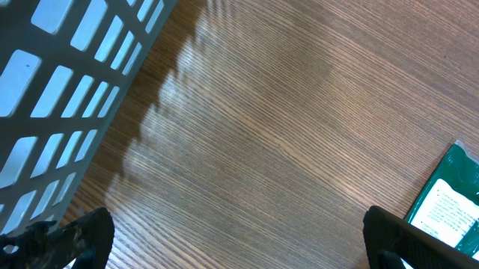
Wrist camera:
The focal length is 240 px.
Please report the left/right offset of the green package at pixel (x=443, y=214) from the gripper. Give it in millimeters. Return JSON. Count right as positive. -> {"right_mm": 200}
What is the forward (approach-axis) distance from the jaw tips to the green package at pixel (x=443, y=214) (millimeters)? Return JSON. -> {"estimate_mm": 108}
